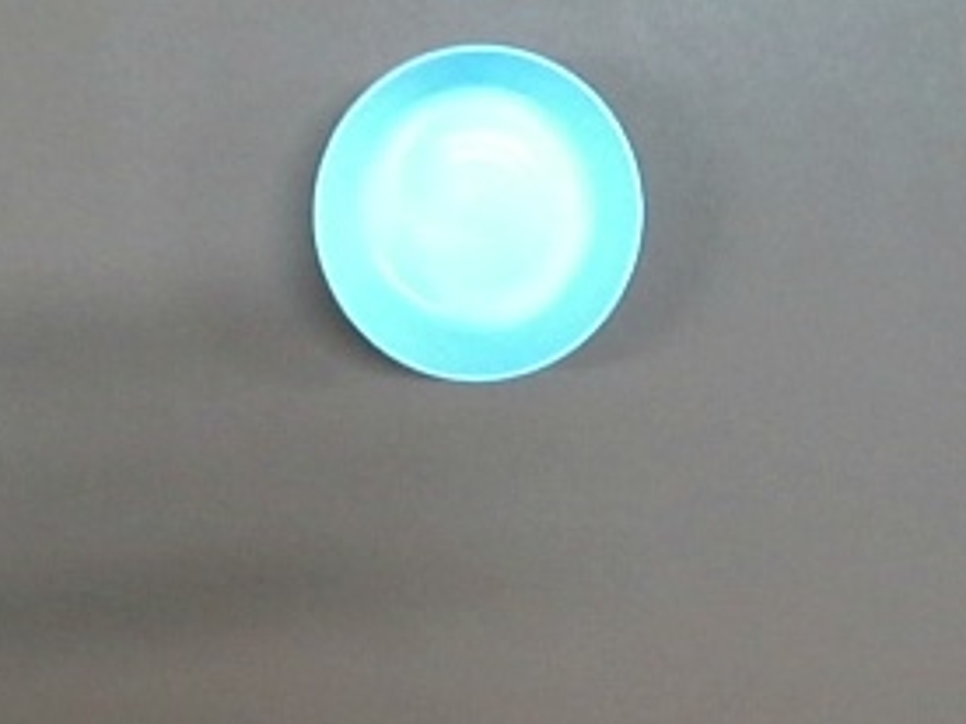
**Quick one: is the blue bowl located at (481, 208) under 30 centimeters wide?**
Yes.

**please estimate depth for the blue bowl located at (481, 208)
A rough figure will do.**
52 centimeters.

